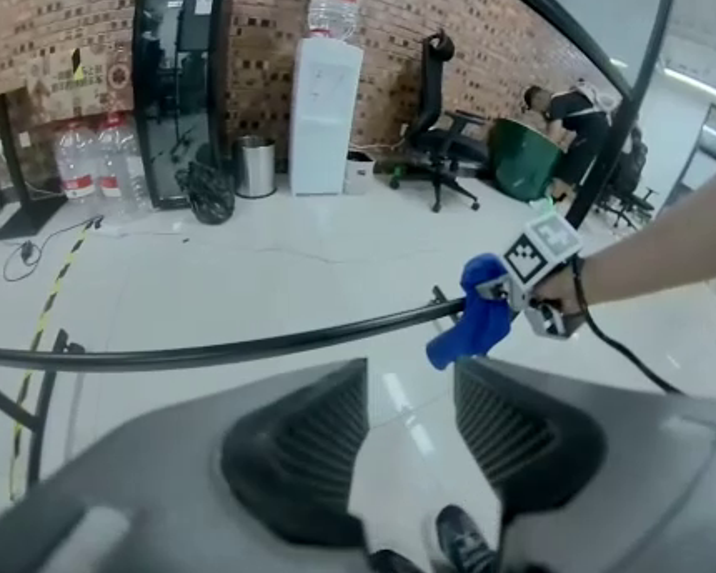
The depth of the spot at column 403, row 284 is 38.8 inches.
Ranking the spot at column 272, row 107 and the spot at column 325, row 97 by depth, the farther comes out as the spot at column 272, row 107.
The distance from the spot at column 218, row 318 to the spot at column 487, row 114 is 89.9 inches.
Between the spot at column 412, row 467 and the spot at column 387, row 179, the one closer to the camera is the spot at column 412, row 467.
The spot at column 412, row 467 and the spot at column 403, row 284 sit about 24.7 inches from each other.
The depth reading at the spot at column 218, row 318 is 30.8 inches.
